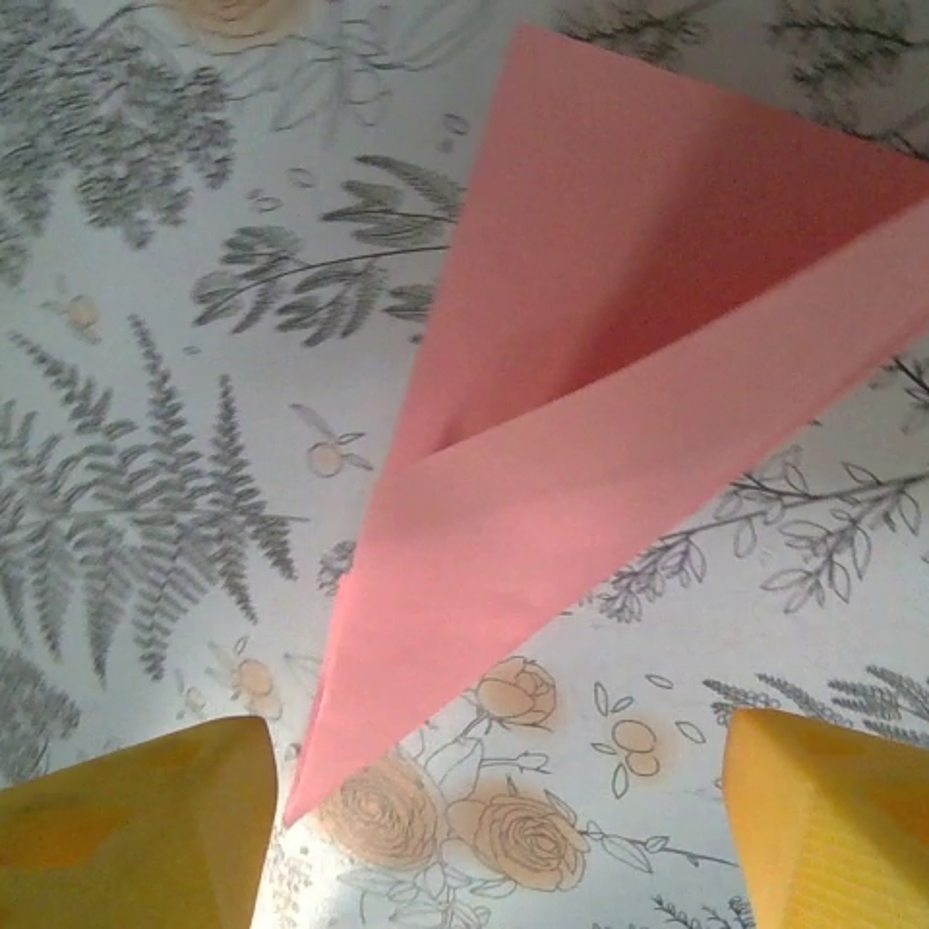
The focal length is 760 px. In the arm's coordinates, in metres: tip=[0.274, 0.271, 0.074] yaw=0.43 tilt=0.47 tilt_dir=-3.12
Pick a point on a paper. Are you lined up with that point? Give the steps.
Paper: pixel (686, 262)
Going straight down, the gripper lands at: (628, 576)
Offset right in the image ≈ 0.008 m
Offset up in the image ≈ 0.059 m
Image right, in the arm's axes = (cos(yaw), sin(yaw)) = (cos(0.43), sin(0.43)) = (0.909, 0.417)
Image up, in the arm's axes = (-sin(yaw), cos(yaw)) = (-0.417, 0.909)
Move = offset right * image right + offset up * image up = 0.008 * (0.909, 0.417) + 0.059 * (-0.417, 0.909) = (-0.017, 0.057) m
Goal = tip + move = (0.274, 0.271) + (-0.017, 0.057) = (0.257, 0.328) m
Distance to move = sqrt((-0.017)^2 + 0.057^2) = 0.059 m
Lined up (within 0.02 m)? 0.059 >= 0.02, so no
